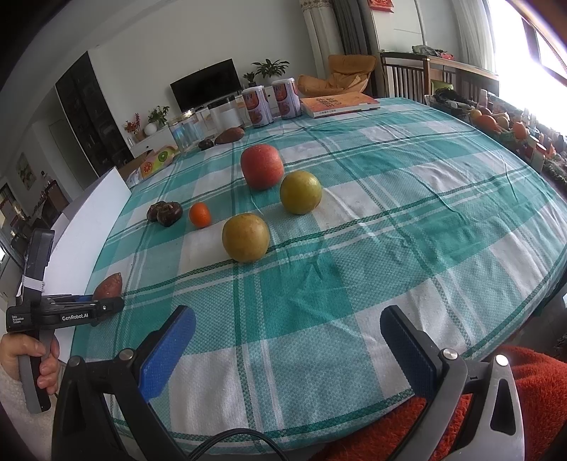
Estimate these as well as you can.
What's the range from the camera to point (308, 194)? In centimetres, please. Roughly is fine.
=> Roughly 24 centimetres
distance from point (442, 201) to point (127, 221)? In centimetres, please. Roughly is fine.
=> Roughly 57 centimetres
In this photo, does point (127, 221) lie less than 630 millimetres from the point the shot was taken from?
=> Yes
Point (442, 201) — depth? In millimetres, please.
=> Roughly 219 millimetres
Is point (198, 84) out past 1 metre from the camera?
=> Yes
